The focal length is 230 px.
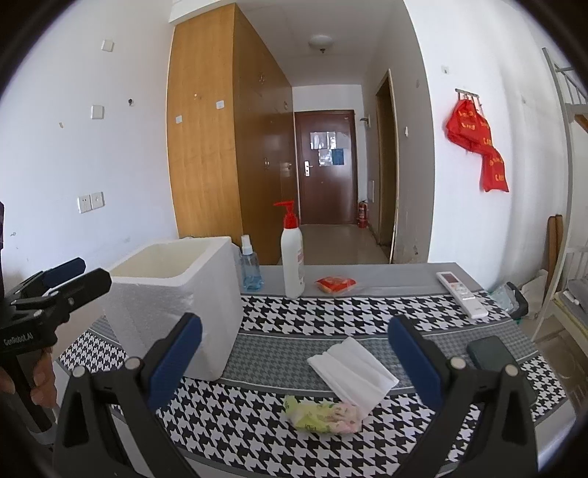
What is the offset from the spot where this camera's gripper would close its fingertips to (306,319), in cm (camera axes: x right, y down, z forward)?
(2.1, 9.1, 27.3)

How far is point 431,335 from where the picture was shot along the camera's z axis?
12.37 inches

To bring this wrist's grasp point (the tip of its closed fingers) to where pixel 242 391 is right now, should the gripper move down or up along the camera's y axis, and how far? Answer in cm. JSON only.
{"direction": "down", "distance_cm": 15.1}

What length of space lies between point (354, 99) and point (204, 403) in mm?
4189

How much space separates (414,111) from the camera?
1235mm

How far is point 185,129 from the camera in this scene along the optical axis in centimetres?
134.7

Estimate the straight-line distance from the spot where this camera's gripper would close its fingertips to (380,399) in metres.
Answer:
0.196

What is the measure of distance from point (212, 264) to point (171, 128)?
164.9cm

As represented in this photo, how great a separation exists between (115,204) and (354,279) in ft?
4.398

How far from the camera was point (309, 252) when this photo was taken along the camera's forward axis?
2.772 metres

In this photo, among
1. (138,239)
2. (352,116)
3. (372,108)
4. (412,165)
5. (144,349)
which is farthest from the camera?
(352,116)

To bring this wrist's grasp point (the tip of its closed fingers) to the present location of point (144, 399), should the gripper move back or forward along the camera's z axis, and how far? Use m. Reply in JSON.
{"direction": "back", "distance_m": 0.082}

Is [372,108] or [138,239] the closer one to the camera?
[138,239]

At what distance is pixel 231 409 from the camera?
224 mm

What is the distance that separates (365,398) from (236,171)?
1470 millimetres

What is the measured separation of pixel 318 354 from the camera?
0.297m

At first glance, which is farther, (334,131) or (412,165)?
(334,131)

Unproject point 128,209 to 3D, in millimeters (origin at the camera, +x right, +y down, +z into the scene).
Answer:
(-1039, -258, 1114)

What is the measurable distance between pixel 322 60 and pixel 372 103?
0.930 meters

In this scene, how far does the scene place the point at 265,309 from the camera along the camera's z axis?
44.0cm

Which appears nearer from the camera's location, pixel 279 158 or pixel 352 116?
pixel 279 158

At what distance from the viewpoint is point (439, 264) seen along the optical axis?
0.558 m

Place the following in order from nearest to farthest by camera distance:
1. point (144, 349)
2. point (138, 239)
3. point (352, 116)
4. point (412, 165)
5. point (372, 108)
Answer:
point (144, 349), point (138, 239), point (412, 165), point (372, 108), point (352, 116)

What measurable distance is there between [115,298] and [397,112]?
2210 mm

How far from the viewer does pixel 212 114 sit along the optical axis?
1.287 metres

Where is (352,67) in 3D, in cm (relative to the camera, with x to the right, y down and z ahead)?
(82.8, -261.9, 235.2)

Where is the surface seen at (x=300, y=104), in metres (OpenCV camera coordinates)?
(0.111, -2.526, 3.315)
